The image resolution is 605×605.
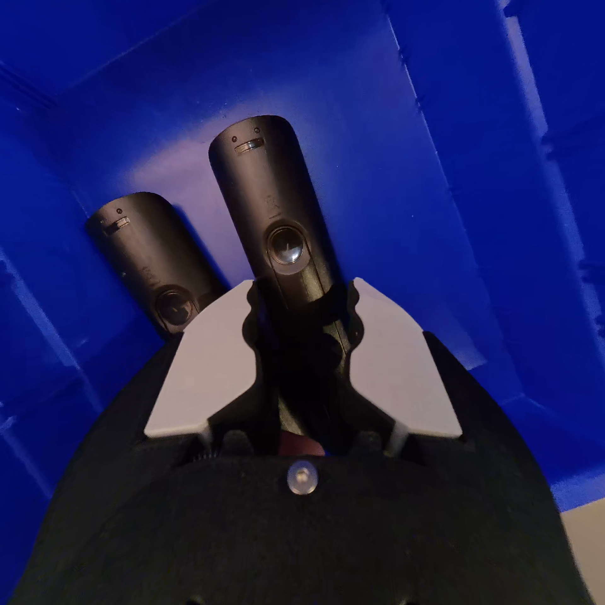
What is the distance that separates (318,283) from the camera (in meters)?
0.12

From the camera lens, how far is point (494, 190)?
110mm

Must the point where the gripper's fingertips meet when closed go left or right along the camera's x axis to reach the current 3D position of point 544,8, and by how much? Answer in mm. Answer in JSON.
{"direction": "right", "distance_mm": 68}

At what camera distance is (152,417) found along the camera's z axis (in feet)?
0.21

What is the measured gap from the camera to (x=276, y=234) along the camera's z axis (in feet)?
0.38

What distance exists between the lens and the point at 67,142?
13.1 cm

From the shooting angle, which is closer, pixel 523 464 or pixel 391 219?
pixel 523 464

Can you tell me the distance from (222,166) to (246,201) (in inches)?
0.73

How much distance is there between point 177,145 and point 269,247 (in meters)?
0.08

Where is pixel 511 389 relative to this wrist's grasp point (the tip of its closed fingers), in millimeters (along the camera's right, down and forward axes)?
(126, 63, 11)

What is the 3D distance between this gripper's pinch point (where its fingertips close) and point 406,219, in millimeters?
66

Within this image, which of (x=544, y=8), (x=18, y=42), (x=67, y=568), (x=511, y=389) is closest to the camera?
(x=67, y=568)

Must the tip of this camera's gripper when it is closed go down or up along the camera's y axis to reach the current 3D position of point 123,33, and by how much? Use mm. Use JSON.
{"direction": "up", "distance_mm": 114}

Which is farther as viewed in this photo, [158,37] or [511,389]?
[511,389]

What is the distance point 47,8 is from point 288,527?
18.9cm

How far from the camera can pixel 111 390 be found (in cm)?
11.2

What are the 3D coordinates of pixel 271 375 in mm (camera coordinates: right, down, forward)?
(-16, 38, 133)

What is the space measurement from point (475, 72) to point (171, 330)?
169 millimetres

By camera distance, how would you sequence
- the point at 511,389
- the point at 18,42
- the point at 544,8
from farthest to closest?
the point at 511,389 > the point at 18,42 > the point at 544,8

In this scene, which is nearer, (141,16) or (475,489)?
(475,489)

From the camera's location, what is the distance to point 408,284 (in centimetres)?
14.4

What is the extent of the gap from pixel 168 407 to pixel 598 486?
177 mm

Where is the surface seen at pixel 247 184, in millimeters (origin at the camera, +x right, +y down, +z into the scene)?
(-24, -51, 110)

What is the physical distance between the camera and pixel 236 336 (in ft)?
0.29

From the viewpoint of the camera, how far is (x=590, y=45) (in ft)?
0.22

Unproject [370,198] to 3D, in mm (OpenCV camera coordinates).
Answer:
(36, -56, 136)

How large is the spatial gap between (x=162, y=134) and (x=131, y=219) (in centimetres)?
5.0
